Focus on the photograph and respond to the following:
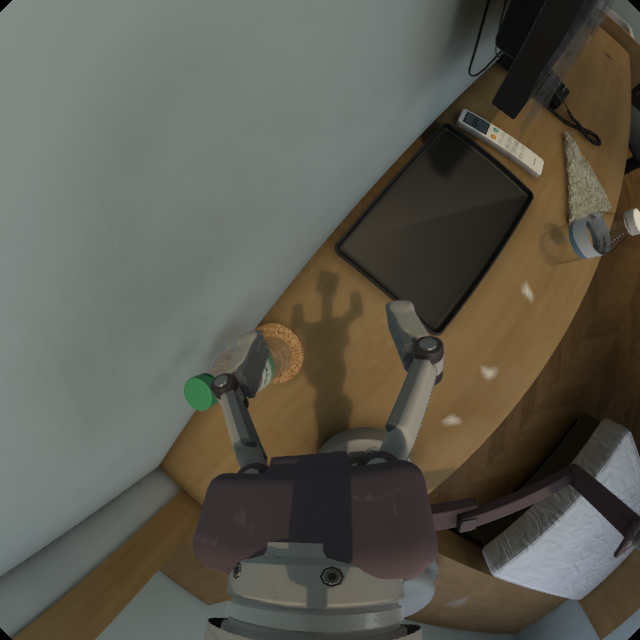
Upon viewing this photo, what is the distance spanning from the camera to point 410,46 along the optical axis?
0.143m

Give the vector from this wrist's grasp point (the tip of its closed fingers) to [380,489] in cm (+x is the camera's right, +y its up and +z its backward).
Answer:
(1.0, -2.5, 8.3)

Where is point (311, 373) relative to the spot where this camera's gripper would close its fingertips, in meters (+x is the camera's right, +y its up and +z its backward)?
(-0.016, -0.076, -0.293)

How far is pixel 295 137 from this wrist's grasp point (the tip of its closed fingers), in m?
0.145

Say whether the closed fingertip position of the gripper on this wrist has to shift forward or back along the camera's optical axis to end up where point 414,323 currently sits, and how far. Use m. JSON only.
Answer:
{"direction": "back", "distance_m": 0.021}

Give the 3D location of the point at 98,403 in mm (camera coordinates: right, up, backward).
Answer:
(-188, -71, -165)

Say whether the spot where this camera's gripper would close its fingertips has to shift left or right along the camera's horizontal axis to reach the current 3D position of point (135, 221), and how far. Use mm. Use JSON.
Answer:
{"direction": "left", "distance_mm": 95}

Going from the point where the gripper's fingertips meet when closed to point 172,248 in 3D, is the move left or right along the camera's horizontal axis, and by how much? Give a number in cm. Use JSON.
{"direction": "left", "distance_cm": 9.4}

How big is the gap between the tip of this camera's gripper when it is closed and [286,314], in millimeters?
301

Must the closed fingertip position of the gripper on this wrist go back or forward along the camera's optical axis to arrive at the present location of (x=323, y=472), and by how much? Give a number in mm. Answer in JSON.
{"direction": "back", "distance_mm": 75}

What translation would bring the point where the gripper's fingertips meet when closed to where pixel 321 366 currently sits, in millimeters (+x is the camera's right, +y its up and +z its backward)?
(0, -64, -290)

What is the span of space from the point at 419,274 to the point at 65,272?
0.409 meters

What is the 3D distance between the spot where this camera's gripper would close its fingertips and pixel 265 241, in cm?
15.7

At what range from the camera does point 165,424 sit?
357mm

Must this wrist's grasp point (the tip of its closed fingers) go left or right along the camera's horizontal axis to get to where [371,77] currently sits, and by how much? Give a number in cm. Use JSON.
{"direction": "right", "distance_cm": 4.1}

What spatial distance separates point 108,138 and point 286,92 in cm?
10.4

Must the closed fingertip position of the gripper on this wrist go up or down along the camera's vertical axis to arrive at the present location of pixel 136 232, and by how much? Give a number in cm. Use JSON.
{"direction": "up", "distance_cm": 5.5}

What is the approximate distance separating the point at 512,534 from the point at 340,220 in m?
1.501

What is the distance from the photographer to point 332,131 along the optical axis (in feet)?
0.616

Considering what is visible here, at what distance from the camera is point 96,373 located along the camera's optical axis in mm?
145
